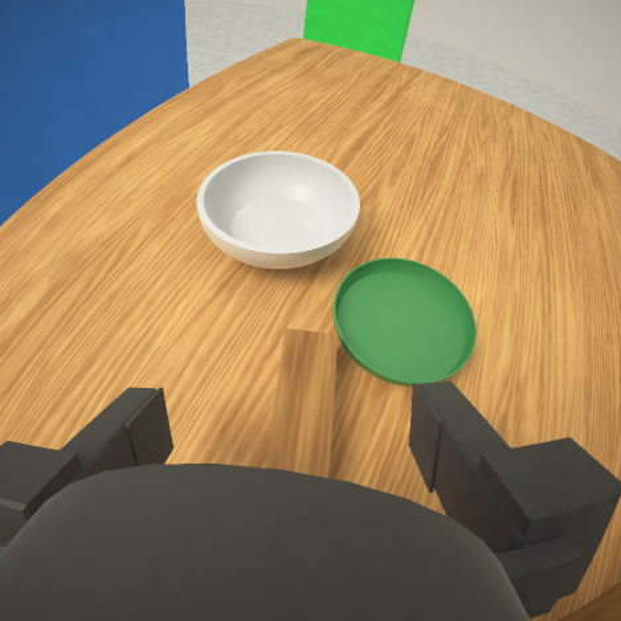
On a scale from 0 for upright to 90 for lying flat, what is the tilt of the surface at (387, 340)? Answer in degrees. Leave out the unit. 90
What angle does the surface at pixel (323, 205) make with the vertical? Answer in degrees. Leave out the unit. 50
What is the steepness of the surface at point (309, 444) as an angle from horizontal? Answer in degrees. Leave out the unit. 0
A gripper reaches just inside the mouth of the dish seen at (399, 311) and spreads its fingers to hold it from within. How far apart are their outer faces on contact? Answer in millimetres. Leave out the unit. 76
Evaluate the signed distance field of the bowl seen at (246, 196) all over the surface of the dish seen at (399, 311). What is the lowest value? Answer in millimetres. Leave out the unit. 14
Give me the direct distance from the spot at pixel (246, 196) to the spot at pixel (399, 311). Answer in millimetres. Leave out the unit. 121
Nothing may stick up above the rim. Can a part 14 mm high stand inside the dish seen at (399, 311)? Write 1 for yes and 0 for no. 0
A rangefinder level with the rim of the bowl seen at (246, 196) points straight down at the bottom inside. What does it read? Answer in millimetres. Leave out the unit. 25
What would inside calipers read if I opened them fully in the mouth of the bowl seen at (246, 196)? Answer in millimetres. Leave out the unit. 85
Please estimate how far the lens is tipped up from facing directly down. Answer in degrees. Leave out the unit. 35
